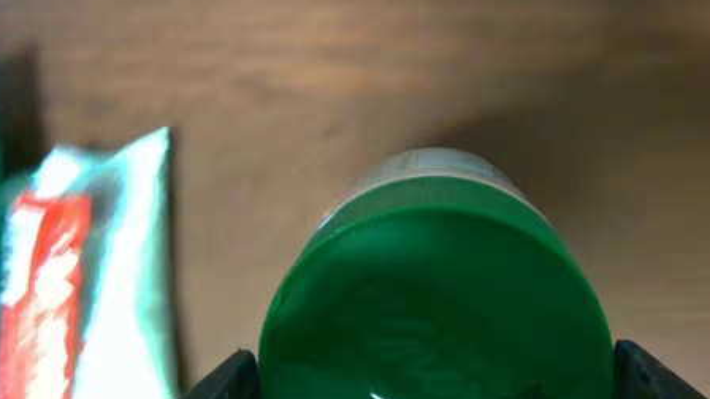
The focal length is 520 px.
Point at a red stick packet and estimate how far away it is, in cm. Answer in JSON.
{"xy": [48, 222], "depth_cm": 19.3}
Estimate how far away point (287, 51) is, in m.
0.236
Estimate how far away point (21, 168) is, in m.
0.247
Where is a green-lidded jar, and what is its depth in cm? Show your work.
Pixel: (436, 368)
Opposite edges: (267, 321), (604, 321)
Size in pixels = 604 - 267 = 337 px
Actual size ≈ 5.4 cm
Distance = focal length * actual size / size in pixels = 520 * 5.4 / 337 = 8.3 cm
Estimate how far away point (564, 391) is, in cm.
8.3
